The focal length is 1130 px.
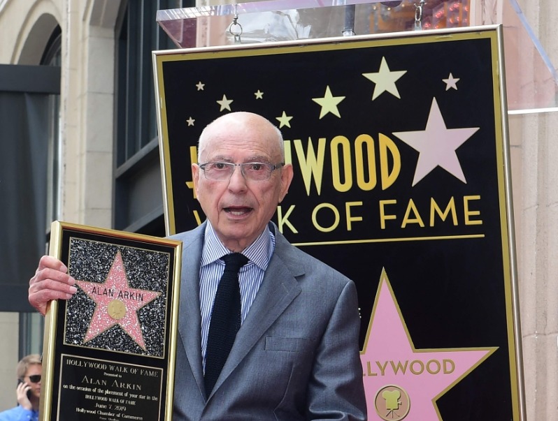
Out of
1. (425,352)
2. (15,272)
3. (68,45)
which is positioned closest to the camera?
(425,352)

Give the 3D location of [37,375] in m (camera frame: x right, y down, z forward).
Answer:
(-1.95, 1.34, 9.16)

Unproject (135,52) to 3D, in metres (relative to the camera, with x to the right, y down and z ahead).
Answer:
(-2.01, -2.22, 15.88)

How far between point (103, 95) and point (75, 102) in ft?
2.41

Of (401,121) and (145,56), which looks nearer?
(401,121)

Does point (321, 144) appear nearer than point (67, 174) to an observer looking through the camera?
Yes

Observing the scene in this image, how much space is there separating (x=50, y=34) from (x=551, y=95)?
1625cm

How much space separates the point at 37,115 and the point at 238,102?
35.2 ft

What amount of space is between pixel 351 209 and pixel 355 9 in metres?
0.95

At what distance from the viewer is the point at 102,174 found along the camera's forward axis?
16.0 metres

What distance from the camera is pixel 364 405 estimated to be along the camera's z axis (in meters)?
3.96

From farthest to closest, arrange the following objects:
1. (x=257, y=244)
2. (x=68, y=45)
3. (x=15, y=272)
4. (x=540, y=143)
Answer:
(x=68, y=45) → (x=15, y=272) → (x=540, y=143) → (x=257, y=244)

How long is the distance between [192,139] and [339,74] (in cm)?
79

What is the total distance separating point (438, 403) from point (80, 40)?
12.6m

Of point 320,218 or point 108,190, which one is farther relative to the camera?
point 108,190

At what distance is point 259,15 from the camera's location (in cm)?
546

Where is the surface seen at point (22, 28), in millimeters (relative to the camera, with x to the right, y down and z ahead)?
(-4669, -3325, 20656)

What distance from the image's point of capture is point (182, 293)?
13.3 ft

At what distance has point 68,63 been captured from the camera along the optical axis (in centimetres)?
1689

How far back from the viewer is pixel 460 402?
203 inches

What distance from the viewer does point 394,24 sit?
17.7ft

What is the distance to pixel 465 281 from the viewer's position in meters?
5.19

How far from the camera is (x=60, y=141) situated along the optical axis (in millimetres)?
18797
